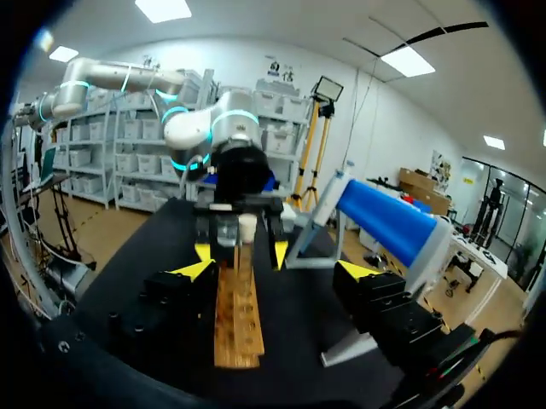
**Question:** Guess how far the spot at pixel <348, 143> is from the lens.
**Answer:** 249.4 cm

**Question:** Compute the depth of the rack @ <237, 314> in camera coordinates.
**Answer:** 20.5 cm

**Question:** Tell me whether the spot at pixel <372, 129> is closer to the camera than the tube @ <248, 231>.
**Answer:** No

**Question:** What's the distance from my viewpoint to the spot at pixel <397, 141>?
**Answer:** 260.5 cm

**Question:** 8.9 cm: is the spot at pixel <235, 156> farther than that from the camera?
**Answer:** Yes

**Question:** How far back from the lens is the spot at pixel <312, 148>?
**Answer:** 239.6 cm

